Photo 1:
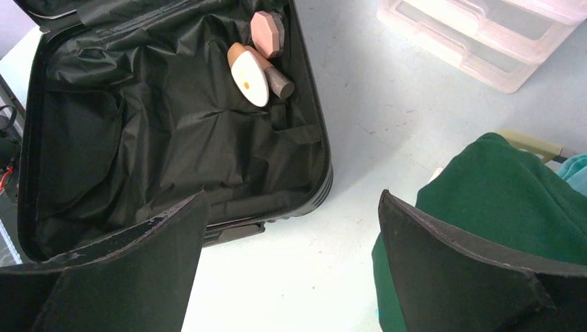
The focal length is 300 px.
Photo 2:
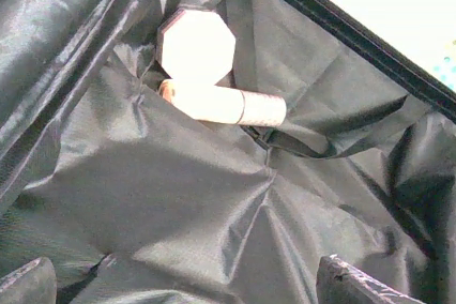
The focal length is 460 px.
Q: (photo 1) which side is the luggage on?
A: left
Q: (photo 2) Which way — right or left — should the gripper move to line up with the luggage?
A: left
